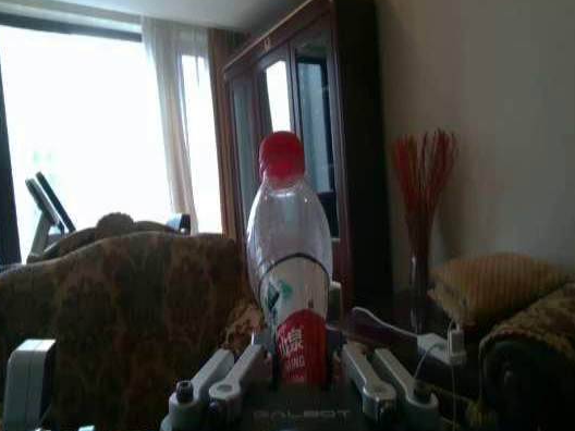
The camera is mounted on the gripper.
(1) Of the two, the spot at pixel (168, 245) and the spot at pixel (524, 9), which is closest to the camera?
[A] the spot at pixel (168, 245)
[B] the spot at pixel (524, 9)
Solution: [A]
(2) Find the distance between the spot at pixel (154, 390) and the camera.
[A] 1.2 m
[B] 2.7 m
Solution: [A]
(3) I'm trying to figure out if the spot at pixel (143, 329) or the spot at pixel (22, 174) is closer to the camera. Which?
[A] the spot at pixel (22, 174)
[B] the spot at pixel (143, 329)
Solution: [B]
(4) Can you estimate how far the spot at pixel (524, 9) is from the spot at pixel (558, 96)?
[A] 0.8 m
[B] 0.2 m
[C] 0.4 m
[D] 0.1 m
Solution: [C]
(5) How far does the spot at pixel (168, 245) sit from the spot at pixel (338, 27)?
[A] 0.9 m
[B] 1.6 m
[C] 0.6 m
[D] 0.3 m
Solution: [B]
